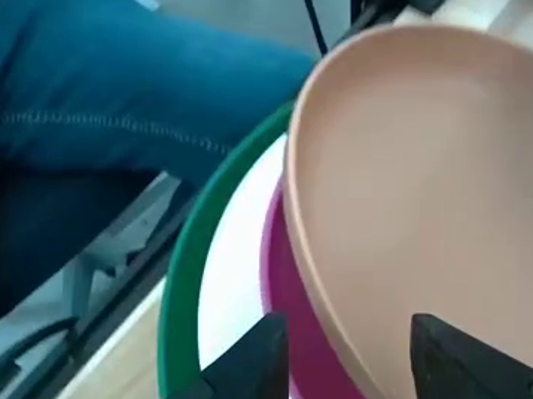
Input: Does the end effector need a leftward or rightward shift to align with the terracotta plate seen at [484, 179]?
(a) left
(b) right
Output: b
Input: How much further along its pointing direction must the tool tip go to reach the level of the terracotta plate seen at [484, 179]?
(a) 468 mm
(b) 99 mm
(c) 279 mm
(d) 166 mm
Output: b
